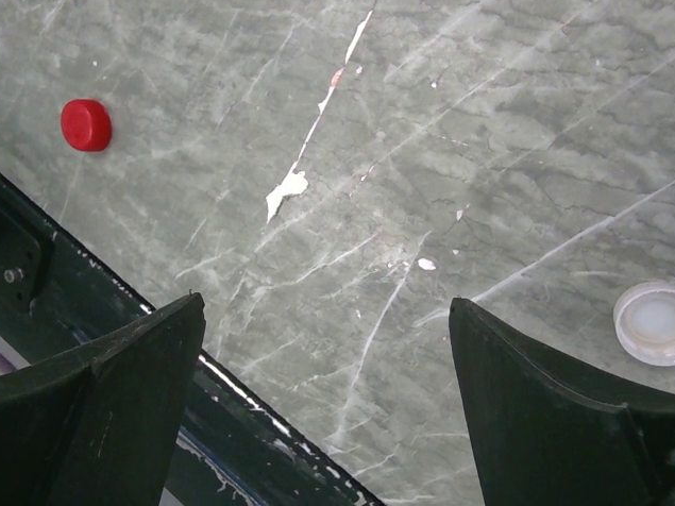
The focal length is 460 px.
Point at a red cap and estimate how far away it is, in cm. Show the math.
Position in the image: (84, 115)
Edge pixels: (86, 99), (86, 150)
Apparent size = 150 - 99 = 51 px
Physical size: about 3.1 cm
Depth = focal length * physical size / apparent size = 460 * 3.1 / 51 = 28.0 cm
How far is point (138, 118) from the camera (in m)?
0.276
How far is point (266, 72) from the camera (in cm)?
23.5
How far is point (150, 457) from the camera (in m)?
0.109
